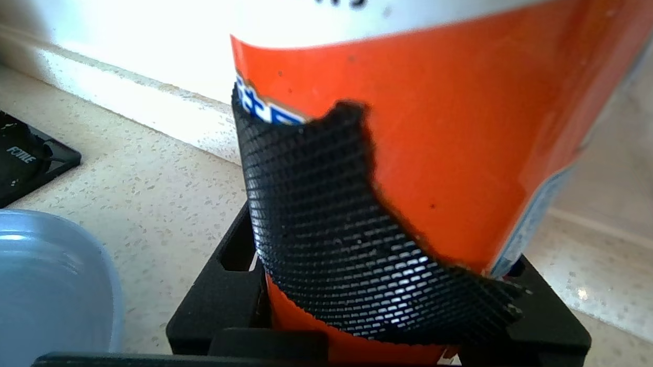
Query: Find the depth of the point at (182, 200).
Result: approx. 23.0 cm
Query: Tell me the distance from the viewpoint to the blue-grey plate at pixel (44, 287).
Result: approx. 17.3 cm
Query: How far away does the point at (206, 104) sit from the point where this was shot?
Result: approx. 24.1 cm
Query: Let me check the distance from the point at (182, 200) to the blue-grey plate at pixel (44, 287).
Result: approx. 8.5 cm
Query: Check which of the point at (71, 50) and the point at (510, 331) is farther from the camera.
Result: the point at (71, 50)
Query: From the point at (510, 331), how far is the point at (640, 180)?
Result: approx. 10.3 cm
